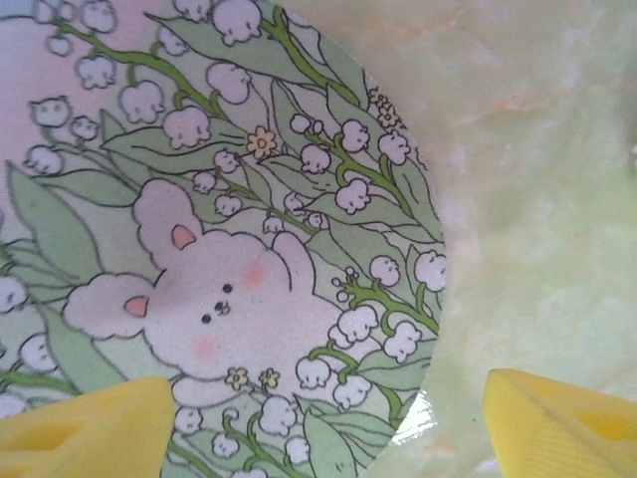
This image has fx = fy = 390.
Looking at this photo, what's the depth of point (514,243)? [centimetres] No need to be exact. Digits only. 13
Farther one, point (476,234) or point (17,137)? point (476,234)
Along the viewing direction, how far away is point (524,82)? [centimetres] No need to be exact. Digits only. 13
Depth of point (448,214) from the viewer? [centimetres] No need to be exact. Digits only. 13
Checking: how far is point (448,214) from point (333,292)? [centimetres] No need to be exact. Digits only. 4
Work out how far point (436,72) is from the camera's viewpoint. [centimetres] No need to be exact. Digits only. 12
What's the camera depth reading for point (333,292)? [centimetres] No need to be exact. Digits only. 12
